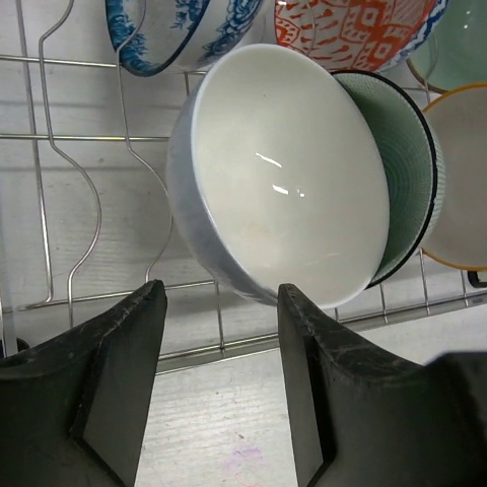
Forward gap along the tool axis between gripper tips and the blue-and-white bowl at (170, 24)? 16.4 cm.
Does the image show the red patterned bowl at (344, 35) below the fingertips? Nope.
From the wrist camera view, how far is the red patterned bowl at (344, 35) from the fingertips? 21.3 cm.
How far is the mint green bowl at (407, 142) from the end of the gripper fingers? 10.9 cm.
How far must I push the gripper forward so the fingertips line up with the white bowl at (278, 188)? 6.7 cm.
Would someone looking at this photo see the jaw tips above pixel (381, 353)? Yep.
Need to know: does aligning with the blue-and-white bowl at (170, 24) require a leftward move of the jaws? Yep.
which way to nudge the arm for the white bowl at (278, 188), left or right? Right.
